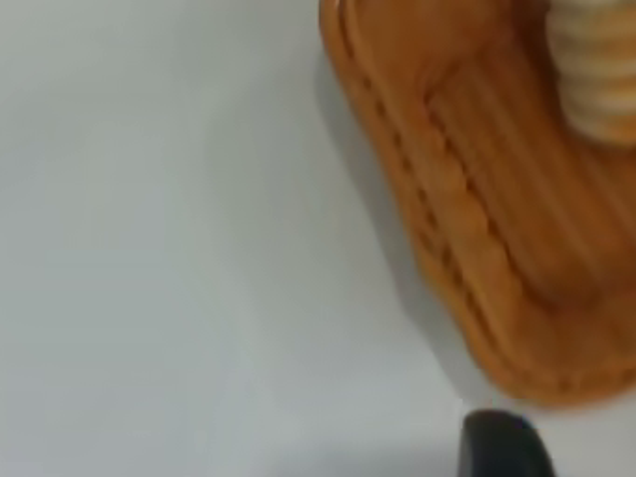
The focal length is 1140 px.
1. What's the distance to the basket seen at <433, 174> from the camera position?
43.4 centimeters
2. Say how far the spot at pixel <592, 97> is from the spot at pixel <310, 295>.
13.6 centimeters
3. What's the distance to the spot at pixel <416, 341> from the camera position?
46.1 centimeters
